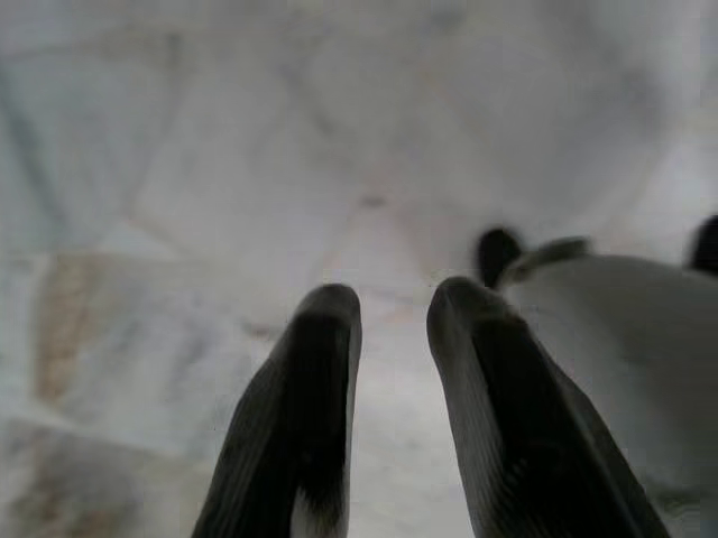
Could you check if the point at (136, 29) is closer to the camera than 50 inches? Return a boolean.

True

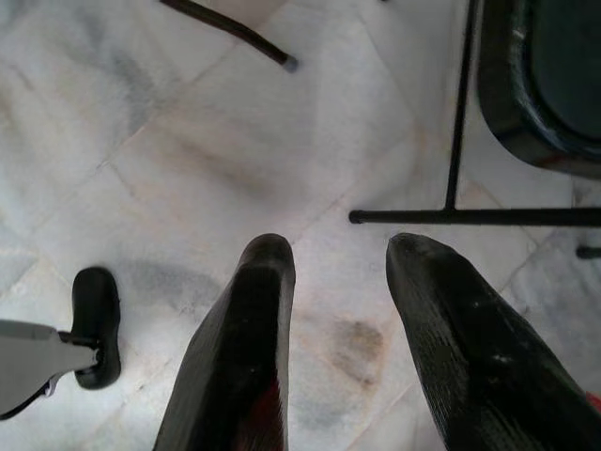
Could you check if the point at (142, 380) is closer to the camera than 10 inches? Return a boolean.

False

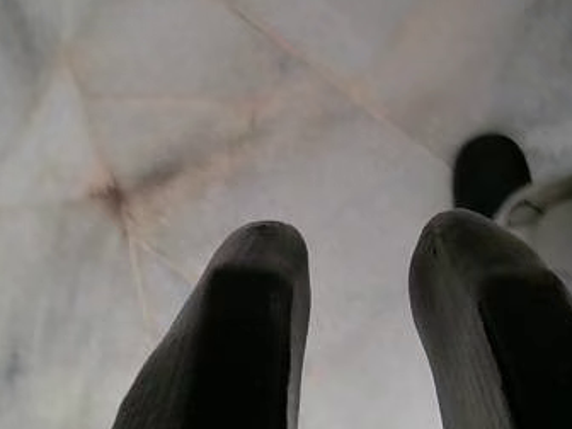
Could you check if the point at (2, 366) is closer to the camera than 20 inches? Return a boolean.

False

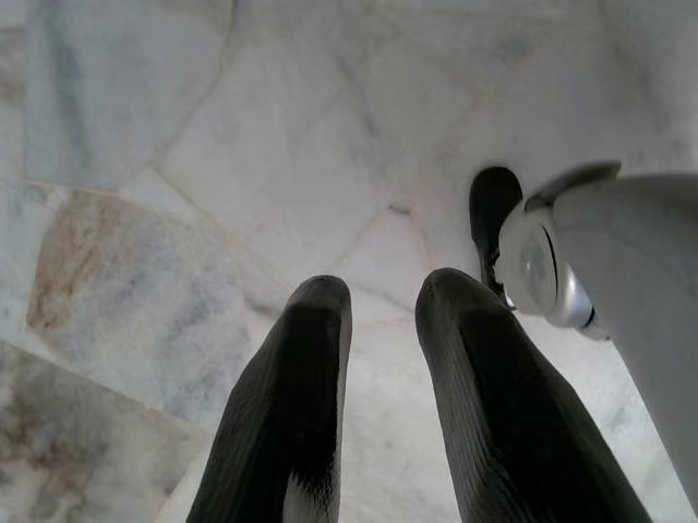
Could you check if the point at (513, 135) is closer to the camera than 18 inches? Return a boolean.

False

